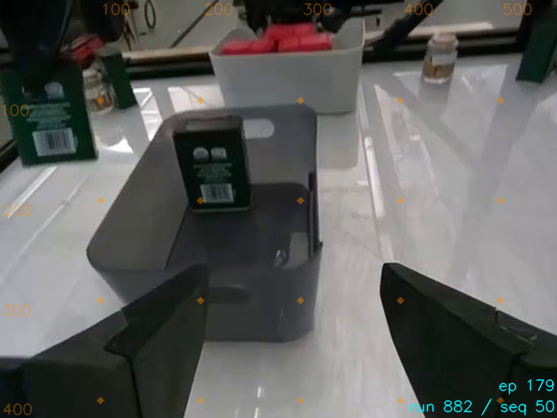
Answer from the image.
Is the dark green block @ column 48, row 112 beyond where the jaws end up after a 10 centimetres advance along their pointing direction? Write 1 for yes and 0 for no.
1
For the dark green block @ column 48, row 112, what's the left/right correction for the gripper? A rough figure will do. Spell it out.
left: eighteen centimetres
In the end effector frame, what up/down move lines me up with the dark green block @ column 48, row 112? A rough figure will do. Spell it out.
up: three centimetres
